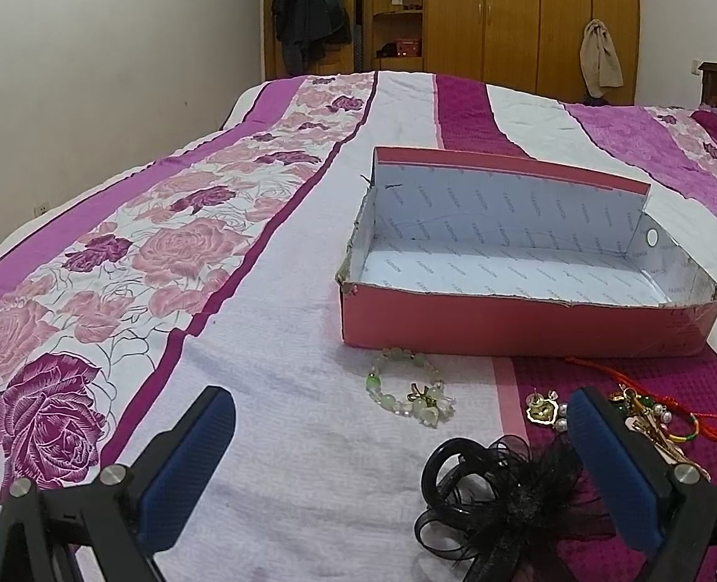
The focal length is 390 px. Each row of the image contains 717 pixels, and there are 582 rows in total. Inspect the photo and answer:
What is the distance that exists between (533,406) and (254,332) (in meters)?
0.177

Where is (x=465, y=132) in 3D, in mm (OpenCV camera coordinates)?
(268, -405, 907)

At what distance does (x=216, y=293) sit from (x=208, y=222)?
13.7cm

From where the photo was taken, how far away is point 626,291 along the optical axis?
0.278m

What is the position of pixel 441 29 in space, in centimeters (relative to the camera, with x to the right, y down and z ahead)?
(51.0, -174.6, 211.8)

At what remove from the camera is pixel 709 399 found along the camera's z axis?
0.166m

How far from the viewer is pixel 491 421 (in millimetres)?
184

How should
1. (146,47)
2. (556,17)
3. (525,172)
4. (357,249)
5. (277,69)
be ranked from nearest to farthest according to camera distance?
(357,249), (525,172), (146,47), (556,17), (277,69)

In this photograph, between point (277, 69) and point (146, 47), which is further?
point (277, 69)

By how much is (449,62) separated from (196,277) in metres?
2.564

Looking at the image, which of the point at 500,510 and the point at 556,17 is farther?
the point at 556,17

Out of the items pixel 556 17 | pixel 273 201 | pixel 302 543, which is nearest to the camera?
pixel 302 543

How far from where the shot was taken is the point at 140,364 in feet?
0.723

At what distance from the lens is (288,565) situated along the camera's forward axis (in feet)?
0.419

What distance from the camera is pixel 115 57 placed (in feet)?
4.457

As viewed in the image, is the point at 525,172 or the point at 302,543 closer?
the point at 302,543

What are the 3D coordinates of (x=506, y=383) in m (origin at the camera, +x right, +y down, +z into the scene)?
(0.084, 0.054, 0.206)

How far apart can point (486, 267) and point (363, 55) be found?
9.850 feet

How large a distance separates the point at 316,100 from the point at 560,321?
1.117 meters

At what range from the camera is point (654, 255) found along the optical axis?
286 millimetres

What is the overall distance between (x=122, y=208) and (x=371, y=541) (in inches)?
20.41

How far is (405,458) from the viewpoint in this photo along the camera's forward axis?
17.0 cm

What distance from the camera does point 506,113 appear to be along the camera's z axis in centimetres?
104.7
